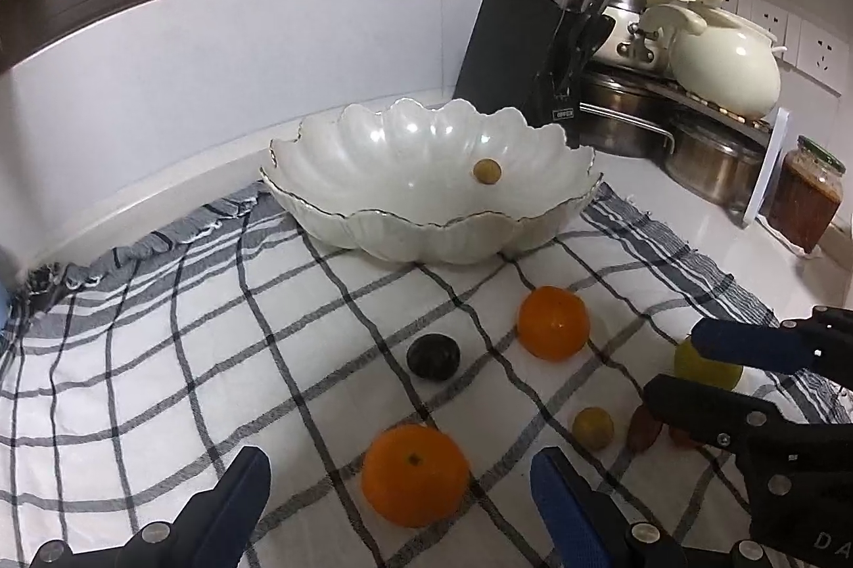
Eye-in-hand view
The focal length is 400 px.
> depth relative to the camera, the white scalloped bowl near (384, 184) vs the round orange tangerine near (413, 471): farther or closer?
farther
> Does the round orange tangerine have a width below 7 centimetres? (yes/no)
Yes.
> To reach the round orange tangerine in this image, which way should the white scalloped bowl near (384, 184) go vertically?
down
